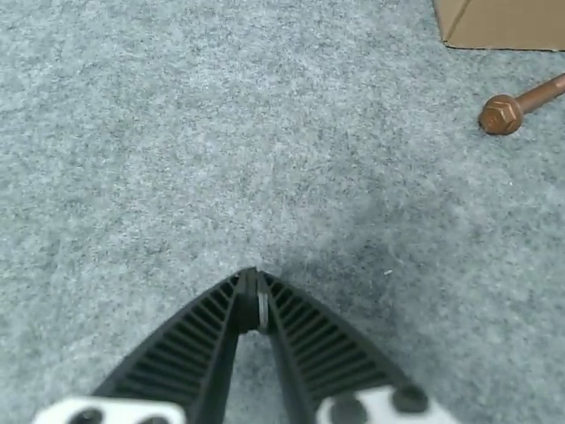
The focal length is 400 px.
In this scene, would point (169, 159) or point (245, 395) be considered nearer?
point (245, 395)

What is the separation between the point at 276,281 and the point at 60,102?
0.153 meters

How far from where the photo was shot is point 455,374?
157mm

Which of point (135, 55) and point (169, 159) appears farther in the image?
point (135, 55)

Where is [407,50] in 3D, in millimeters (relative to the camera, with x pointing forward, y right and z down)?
(226, 71, -91)

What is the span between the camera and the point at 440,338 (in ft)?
0.531

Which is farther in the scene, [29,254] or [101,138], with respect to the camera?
[101,138]

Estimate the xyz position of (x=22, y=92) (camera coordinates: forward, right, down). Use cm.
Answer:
(20.0, -13.0, -6.1)

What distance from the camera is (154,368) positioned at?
0.086 meters

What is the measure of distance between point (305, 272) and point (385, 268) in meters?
0.035

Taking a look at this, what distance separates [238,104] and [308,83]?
0.130 feet

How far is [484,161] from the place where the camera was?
7.77 inches

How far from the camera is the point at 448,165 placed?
7.69 inches

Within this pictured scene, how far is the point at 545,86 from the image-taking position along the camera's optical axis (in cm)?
20.6

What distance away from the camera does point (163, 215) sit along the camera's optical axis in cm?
17.7

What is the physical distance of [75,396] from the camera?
146 millimetres

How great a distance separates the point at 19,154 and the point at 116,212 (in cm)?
5.7

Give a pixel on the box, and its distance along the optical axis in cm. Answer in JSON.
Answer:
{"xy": [504, 22], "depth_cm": 21.9}
